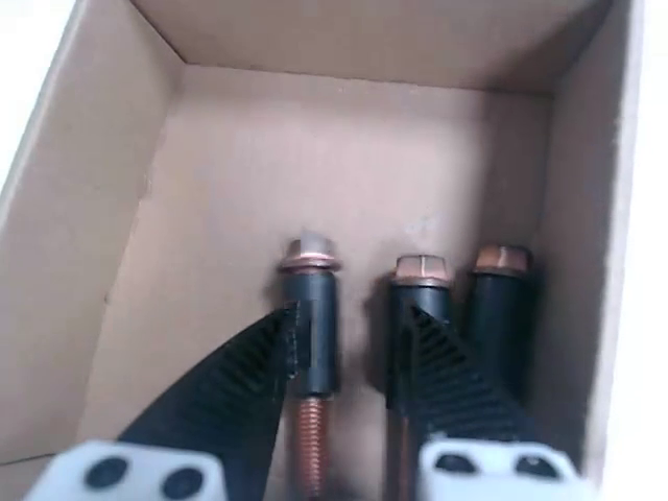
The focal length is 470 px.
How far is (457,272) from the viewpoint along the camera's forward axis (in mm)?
152

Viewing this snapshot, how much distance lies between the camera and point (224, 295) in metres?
0.165

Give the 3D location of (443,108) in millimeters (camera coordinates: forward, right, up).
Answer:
(166, 35, 50)

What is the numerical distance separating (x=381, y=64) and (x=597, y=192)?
84mm

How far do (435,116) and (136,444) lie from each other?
5.34 inches

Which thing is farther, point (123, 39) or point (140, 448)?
point (123, 39)

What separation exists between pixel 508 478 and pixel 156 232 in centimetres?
14.7

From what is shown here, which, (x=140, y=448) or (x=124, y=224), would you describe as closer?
(x=140, y=448)

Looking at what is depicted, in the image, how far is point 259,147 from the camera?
177 millimetres

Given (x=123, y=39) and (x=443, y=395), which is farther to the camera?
(x=123, y=39)

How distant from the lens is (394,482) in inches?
5.54

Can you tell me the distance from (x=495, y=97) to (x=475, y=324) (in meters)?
0.081

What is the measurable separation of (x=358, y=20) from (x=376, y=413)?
4.75 inches

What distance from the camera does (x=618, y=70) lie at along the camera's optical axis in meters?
0.112

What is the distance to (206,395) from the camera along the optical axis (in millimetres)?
95

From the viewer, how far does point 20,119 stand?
0.436 feet

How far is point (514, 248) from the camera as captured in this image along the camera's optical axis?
0.138 meters

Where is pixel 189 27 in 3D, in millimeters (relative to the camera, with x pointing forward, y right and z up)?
(165, -54, 78)

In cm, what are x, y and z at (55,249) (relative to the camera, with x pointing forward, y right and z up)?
(14.7, -8.9, 0.0)

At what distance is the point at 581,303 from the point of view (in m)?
0.111

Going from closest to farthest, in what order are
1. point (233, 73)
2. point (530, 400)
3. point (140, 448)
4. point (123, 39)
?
point (140, 448) → point (530, 400) → point (123, 39) → point (233, 73)

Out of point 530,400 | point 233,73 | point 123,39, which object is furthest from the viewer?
point 233,73

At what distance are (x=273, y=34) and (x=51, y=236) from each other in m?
0.096
